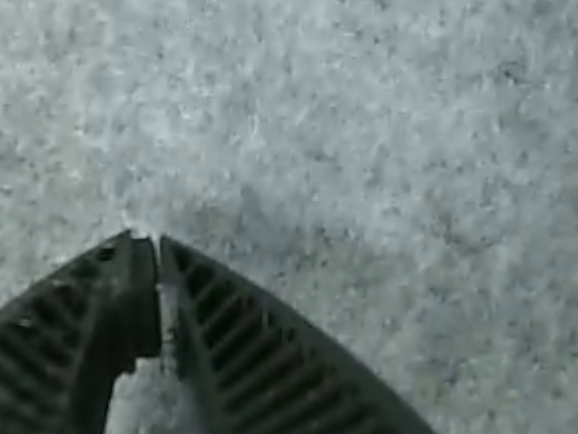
estimated depth of the surface at (225, 247): 14.0 centimetres
Euclidean the surface at (379, 322)–the surface at (413, 373): 1.0 centimetres
real distance the surface at (348, 361) to the surface at (401, 290): 4.2 centimetres
the surface at (401, 290) depth: 14.6 centimetres
